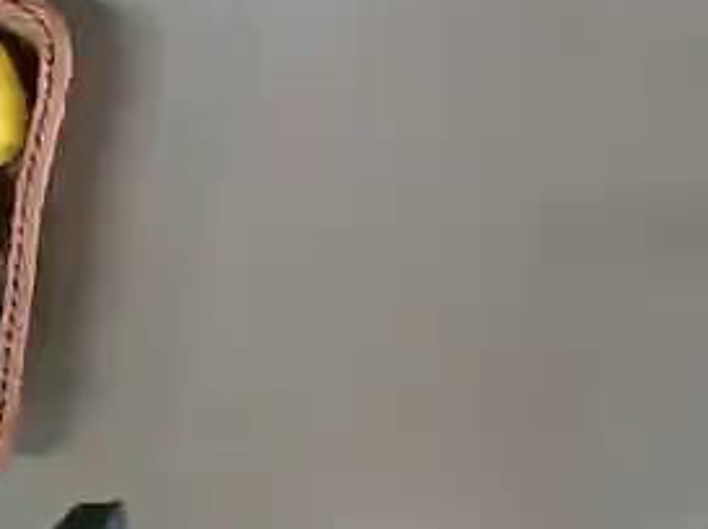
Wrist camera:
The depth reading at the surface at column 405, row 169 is 61.8 centimeters.
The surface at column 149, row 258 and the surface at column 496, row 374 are 23.1 centimeters apart.
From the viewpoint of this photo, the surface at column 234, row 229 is 64.2 centimeters away.
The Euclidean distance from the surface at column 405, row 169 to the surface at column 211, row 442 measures 22.2 centimeters.
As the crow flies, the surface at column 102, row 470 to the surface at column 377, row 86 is 31.3 centimeters.
